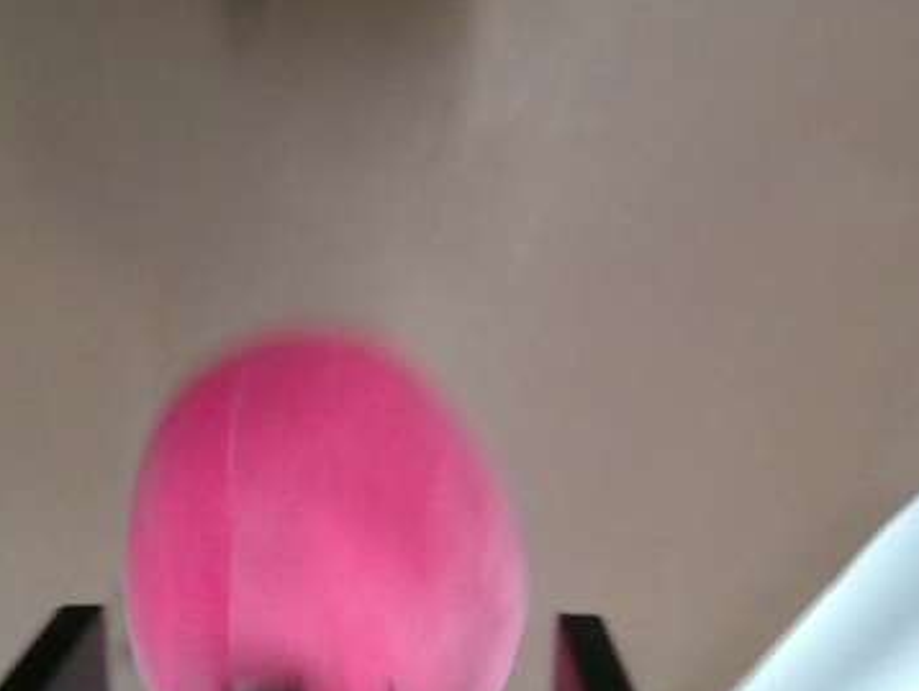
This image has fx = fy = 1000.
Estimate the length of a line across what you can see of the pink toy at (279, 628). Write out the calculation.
Real size ~ 12.2 cm
Edge pixels: (129, 628), (519, 628)
Apparent size = 519 - 129 = 390 px
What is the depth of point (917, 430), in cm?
75.9
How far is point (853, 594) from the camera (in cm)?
92.3
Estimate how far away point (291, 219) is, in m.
0.666
